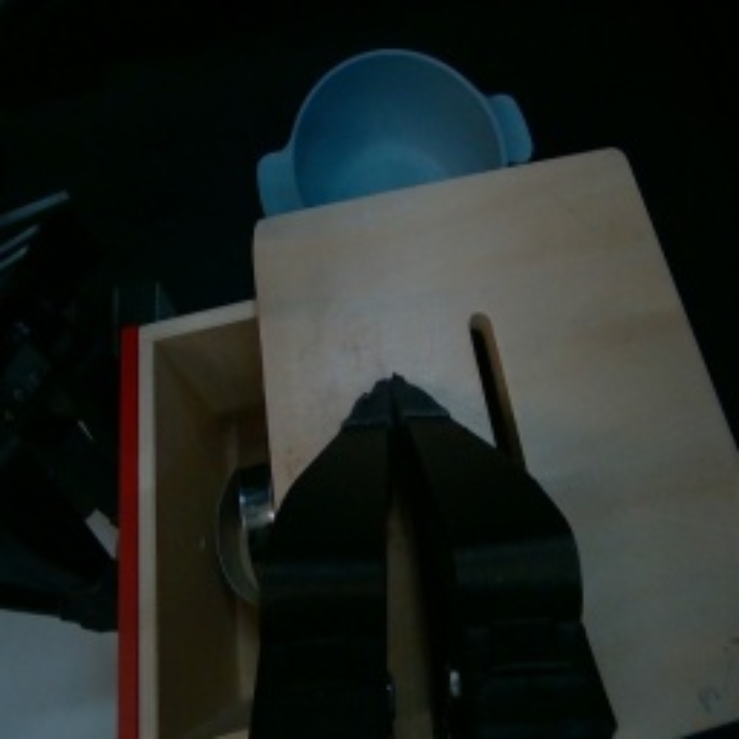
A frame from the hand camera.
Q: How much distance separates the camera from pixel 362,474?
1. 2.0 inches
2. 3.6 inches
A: 2
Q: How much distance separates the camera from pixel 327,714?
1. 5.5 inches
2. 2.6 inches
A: 2
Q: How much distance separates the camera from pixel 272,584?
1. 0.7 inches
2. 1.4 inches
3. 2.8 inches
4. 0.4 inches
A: 3
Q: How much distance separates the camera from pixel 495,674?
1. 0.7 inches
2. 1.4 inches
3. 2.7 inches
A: 3
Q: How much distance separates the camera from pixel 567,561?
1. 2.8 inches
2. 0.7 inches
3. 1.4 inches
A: 1
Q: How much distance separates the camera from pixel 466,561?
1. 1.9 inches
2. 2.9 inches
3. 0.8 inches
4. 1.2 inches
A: 2
